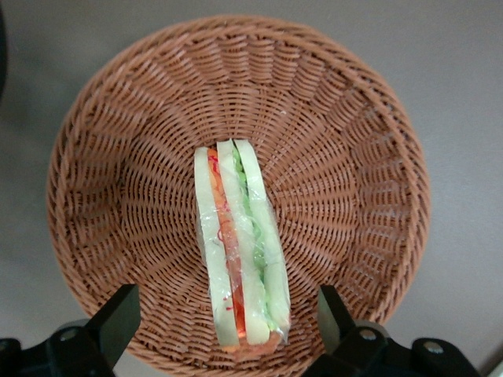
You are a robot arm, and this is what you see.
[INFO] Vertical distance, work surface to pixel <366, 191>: 2.1 cm.
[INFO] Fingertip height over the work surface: 12.8 cm.
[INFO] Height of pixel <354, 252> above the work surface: 1.8 cm.
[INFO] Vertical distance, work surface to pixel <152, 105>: 1.8 cm.
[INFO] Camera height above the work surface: 28.0 cm.
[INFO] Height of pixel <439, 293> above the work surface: 0.0 cm.
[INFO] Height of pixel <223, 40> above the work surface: 4.8 cm.
